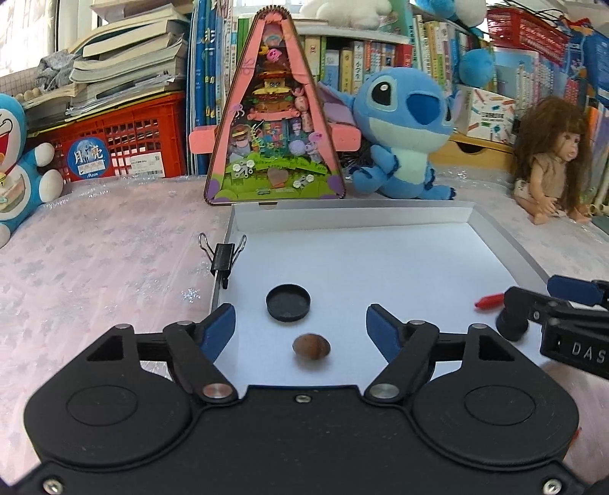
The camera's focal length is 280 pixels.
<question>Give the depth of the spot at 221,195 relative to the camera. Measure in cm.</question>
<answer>35.7 centimeters</answer>
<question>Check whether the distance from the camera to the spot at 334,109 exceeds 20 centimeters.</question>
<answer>Yes</answer>
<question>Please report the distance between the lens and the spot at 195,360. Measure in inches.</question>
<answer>2.8 inches</answer>
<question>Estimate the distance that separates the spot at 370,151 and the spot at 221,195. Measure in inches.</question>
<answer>8.3 inches</answer>
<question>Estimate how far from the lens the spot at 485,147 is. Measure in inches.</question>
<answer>17.5 inches</answer>
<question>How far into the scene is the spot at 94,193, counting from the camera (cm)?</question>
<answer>36.6 centimeters</answer>
